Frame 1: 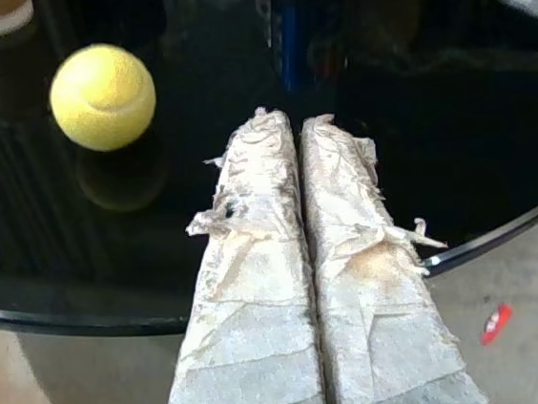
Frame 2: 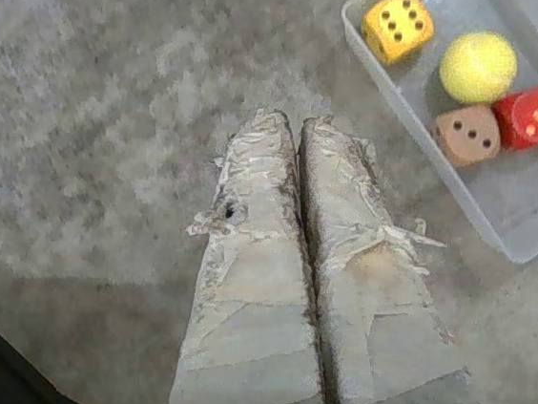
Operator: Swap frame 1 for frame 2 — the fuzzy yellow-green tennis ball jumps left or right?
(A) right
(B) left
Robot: (A)
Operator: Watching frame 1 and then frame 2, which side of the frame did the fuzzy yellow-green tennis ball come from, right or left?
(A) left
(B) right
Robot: (A)
